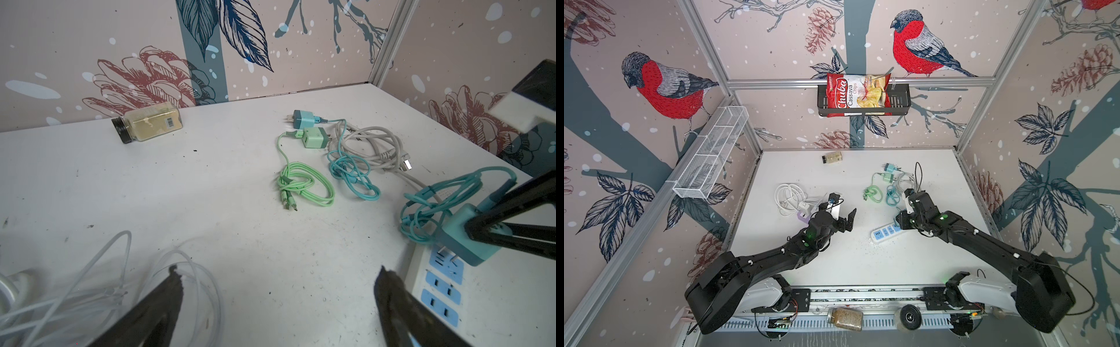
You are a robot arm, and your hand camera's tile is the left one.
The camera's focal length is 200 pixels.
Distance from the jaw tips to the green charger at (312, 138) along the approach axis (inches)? ~12in
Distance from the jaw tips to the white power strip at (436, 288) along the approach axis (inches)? ~3in
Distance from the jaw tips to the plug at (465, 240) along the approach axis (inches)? ~3in
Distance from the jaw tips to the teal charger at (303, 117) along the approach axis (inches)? ~15in
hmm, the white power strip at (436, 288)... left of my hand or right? right
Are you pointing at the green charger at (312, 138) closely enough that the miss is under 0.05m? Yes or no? no
